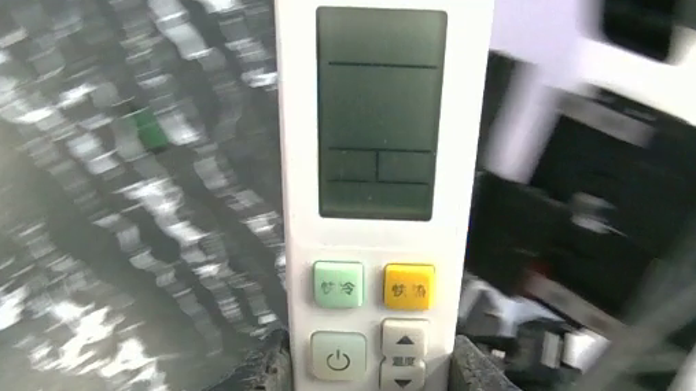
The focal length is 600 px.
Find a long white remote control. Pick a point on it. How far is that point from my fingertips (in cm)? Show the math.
Where the fingertips would meet: at (369, 335), depth ≈ 14.9 cm
Long white remote control: at (383, 8), depth ≈ 9.8 cm
Forward = object depth − fingertip depth = 9.8 − 14.9 = -5.1 cm
Right of the fingertips ≈ 0.3 cm
Down from the fingertips ≈ -6.0 cm
Total distance = √(forward² + right² + down²) = √((-5.1)² + 0.3² + (-6.0)²) = 7.9 cm
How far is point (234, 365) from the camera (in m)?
0.474
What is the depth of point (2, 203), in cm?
35.9
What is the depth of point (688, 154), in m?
0.221
